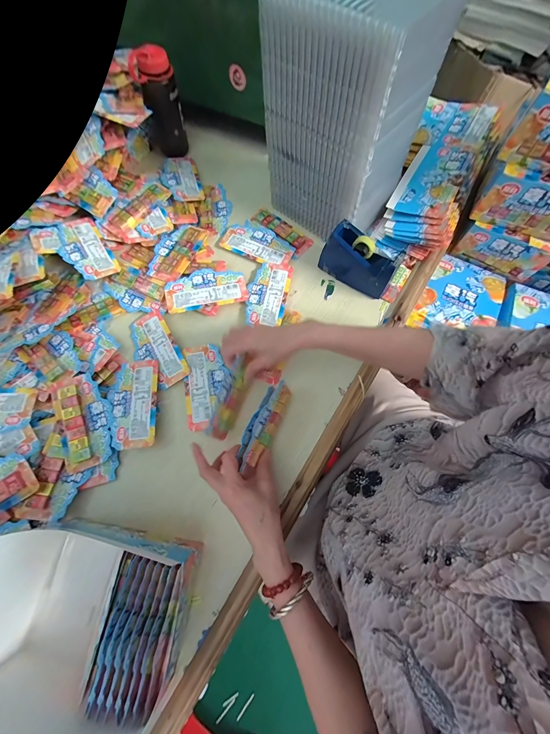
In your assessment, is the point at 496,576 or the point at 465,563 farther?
the point at 465,563

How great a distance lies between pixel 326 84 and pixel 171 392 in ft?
1.59

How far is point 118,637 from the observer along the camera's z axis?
0.971 feet

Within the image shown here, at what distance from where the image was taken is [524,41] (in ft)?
3.77

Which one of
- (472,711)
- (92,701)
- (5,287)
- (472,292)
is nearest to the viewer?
(472,711)

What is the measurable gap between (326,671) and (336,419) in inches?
11.22

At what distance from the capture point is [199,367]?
472 millimetres

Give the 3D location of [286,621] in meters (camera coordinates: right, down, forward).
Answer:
(0.012, 0.270, 0.290)

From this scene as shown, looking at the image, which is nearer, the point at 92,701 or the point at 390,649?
the point at 390,649

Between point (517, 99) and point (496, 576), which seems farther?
point (517, 99)

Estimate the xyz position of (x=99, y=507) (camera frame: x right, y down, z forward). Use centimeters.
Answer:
(-26.3, 21.0, 40.8)

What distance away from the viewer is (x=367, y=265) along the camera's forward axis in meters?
0.47

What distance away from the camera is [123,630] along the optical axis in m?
0.30

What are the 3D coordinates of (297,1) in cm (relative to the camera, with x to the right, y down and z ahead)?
(2.5, -40.8, 30.5)

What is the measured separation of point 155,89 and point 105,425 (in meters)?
0.66

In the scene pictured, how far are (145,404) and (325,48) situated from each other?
525mm

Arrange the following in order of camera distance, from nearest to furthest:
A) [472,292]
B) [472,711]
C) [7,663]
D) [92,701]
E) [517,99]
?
[472,711]
[92,701]
[7,663]
[472,292]
[517,99]

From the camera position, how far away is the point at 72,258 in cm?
50.6

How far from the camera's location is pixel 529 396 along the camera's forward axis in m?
0.23

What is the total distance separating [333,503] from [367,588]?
13.4 centimetres

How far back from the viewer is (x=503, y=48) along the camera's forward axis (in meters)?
1.18

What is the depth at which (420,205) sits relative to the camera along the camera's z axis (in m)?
0.51

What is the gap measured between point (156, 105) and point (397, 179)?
0.52m
